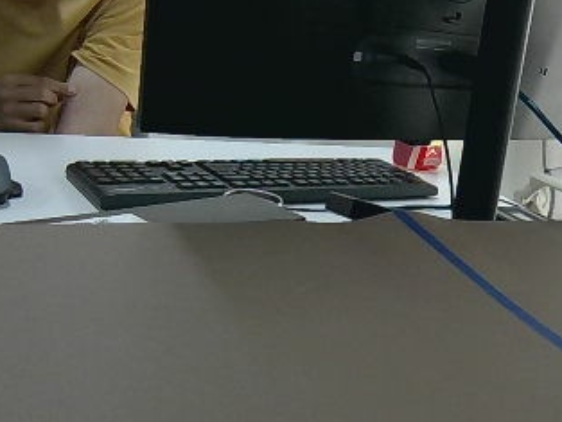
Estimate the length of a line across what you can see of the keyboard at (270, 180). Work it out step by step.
Real span ≈ 43.1 cm
Edge pixels: (74, 186), (417, 177)
Apparent span = √((417 − 74)² + (186 − 177)²) = 343 px
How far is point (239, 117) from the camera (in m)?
0.64
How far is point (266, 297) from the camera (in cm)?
46.4
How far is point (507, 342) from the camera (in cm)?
45.1
